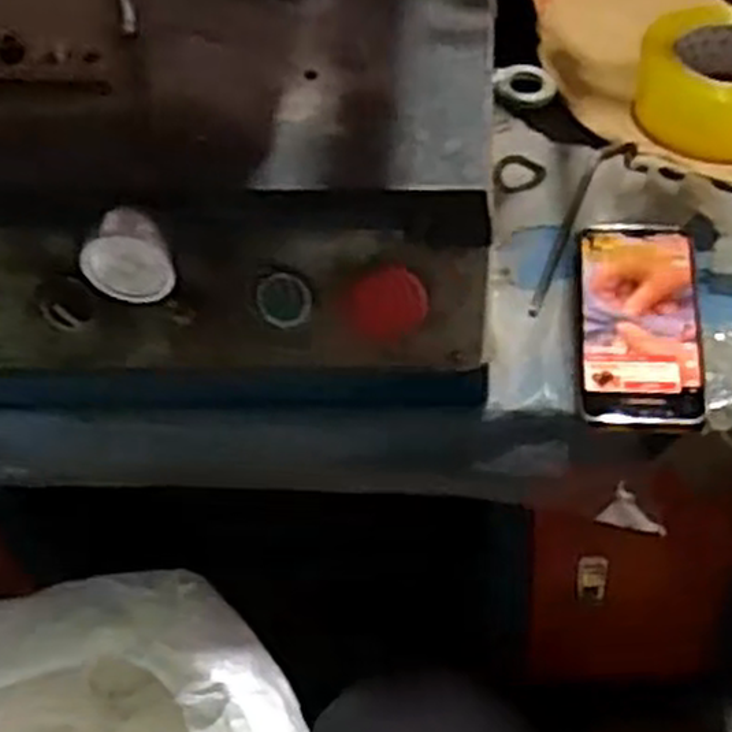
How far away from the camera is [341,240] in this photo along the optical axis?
0.603 m

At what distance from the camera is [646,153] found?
0.751 m

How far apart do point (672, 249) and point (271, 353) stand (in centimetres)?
27.2

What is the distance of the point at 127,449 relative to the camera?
0.668 metres

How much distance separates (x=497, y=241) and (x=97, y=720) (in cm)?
43.5

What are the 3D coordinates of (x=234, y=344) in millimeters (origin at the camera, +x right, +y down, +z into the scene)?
(-72, -10, 608)

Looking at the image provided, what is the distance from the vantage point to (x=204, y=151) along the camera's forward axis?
0.572 metres

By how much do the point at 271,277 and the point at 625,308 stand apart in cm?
22.2

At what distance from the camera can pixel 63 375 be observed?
0.644 meters

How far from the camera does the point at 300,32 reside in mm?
610

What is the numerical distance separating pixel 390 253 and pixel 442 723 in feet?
0.887

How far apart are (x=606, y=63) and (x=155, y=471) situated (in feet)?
1.550

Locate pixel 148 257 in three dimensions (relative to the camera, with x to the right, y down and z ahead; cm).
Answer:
(-10.3, -5.0, 53.4)

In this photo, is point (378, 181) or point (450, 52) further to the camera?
point (450, 52)

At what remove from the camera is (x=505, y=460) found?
654 millimetres

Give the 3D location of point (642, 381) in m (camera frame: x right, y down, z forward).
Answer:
(0.169, 0.009, 0.610)

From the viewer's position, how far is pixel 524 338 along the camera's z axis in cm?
65.4

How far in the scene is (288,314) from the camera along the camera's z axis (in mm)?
595

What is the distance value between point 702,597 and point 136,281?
1.889 feet
